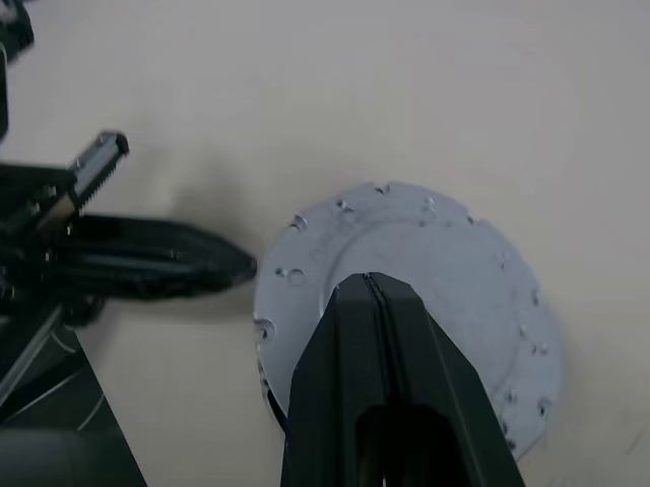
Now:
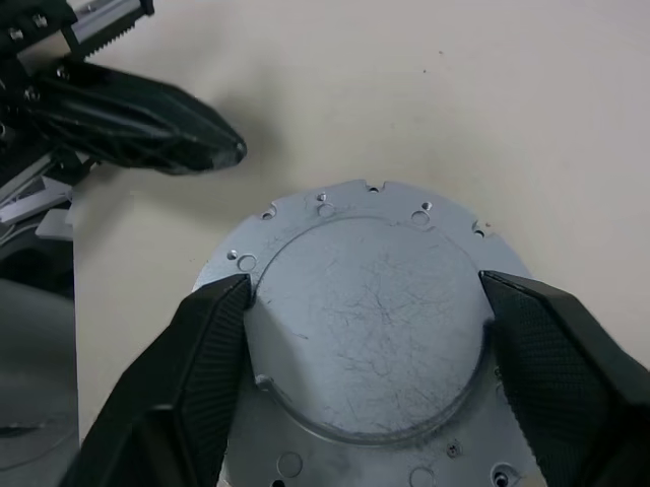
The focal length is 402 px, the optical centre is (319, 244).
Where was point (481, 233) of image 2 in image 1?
moved
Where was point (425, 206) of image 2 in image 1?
moved
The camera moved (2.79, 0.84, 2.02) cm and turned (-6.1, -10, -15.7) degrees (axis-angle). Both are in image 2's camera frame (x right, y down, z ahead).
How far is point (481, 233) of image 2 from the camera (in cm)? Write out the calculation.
In image 1: it moved, so can't triangulate
Depth by eye ≈ 10.7 cm
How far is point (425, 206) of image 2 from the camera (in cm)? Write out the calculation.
In image 1: it moved, so can't triangulate
Depth by eye ≈ 11.0 cm
